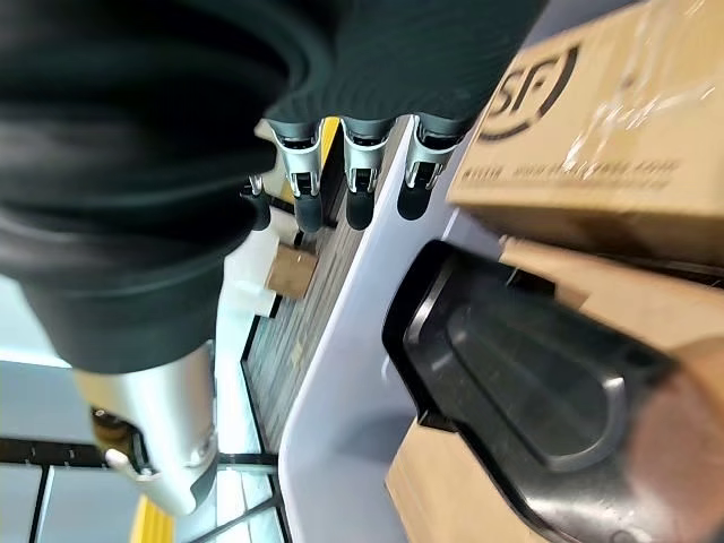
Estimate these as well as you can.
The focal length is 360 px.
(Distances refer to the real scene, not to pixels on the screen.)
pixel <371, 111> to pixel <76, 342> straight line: 7.7 cm
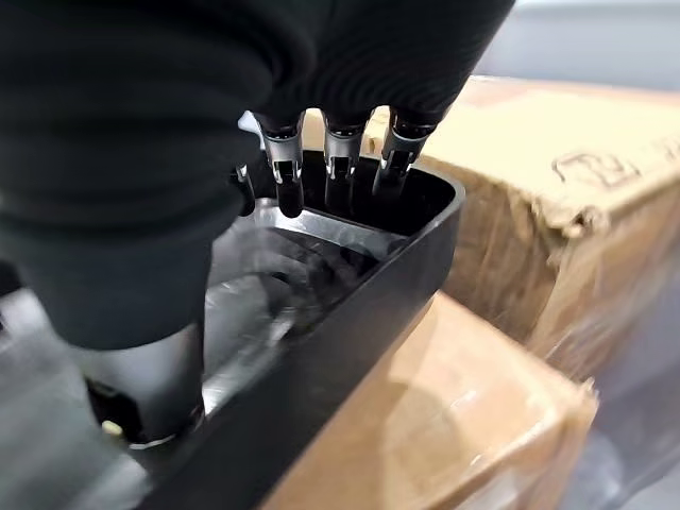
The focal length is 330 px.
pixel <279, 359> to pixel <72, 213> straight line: 5.1 cm
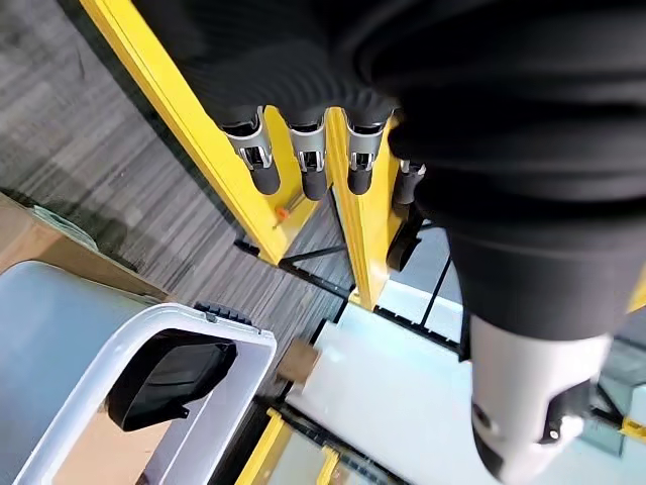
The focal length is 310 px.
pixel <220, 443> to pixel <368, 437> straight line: 155.7 cm
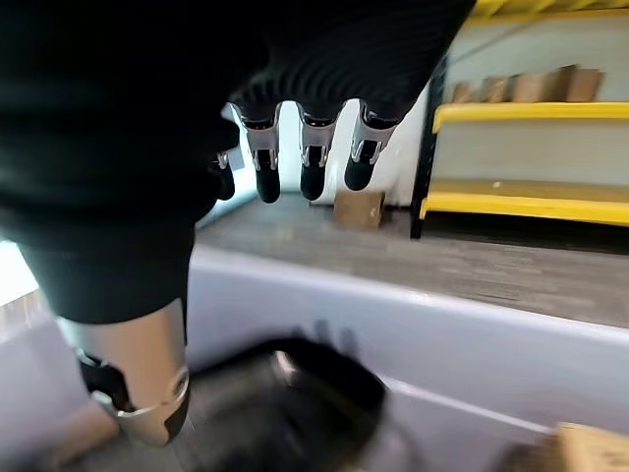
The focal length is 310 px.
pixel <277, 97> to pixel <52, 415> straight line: 26.0 cm
